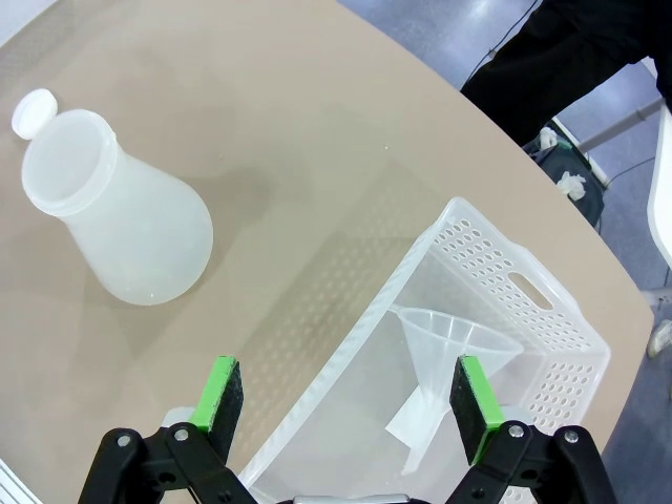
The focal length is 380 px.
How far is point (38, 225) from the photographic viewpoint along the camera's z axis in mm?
267

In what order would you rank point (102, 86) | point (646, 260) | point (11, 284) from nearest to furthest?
point (11, 284) < point (102, 86) < point (646, 260)

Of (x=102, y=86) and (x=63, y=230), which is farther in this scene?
(x=102, y=86)

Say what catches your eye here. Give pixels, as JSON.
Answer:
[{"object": "clear funnel", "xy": [446, 345]}]

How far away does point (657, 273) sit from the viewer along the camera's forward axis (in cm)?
156.7

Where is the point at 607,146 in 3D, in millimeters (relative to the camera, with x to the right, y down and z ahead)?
(1477, -611, 1658)

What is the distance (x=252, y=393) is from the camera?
0.934 ft

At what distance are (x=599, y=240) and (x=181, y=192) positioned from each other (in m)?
0.45

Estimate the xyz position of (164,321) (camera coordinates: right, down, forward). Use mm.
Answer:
(-139, 51, 280)

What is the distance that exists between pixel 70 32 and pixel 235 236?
32.5 centimetres

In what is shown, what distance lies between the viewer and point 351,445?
0.29 m

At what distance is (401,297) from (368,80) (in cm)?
21.6

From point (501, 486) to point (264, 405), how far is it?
24.4 cm

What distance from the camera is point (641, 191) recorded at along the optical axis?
5.431 ft

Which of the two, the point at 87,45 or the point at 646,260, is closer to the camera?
the point at 87,45

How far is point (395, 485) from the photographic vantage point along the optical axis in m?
0.29

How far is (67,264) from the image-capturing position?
0.27m

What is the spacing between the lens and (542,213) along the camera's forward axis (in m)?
0.37
